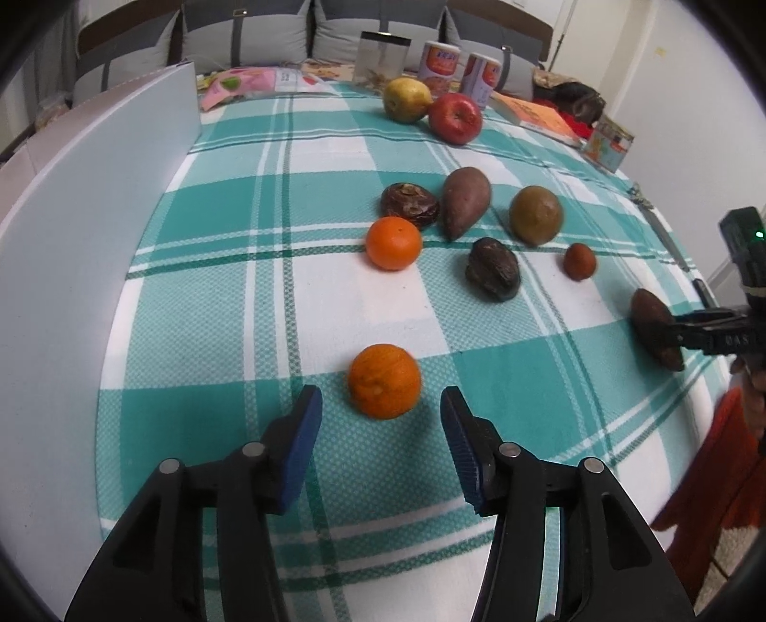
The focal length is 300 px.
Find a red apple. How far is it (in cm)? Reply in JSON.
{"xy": [453, 115], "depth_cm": 28.0}
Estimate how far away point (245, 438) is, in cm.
11.4
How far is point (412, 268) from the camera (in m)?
0.183
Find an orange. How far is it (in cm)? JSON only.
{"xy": [384, 376], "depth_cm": 11.5}
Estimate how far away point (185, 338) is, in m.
0.132
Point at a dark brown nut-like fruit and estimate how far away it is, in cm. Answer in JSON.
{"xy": [493, 266], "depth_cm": 15.8}
